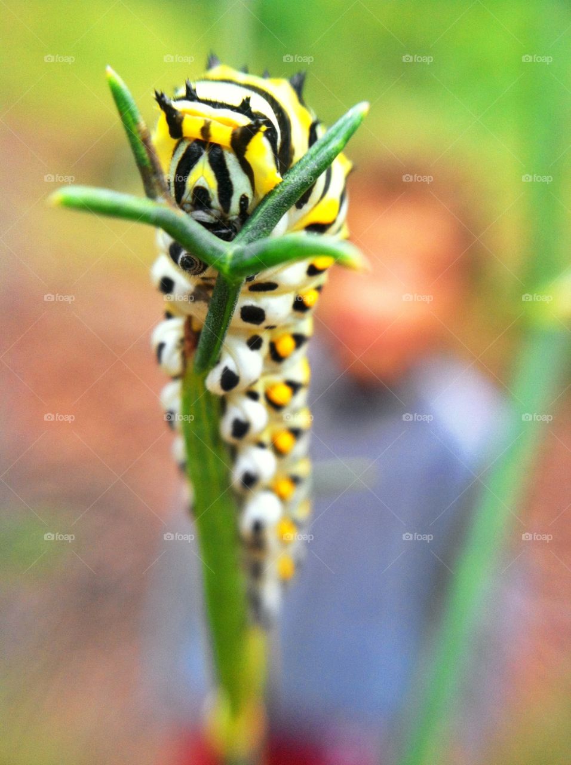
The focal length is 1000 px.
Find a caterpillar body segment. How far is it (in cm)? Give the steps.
Pixel: (270, 308)
Edge pixels: (228, 67), (270, 622)
Size in the image = √((270 − 228)² + (622 − 67)²) = 557 px
True size ≈ 3.1 cm
Depth = focal length × true size / size in the image = 1000 × 3.1 / 557 = 5.6 cm
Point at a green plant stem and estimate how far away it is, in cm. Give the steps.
Pixel: (215, 529)
Edge pixels: (191, 364), (237, 710)
Size in the image = √((237 − 191)² + (710 − 364)²) = 349 px
True size ≈ 2.2 cm
Depth = focal length × true size / size in the image = 1000 × 2.2 / 349 = 6.3 cm
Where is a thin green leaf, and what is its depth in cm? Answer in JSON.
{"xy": [148, 216], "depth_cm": 4.5}
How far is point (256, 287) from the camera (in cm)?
5.5
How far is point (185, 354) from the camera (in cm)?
5.8
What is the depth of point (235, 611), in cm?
6.8
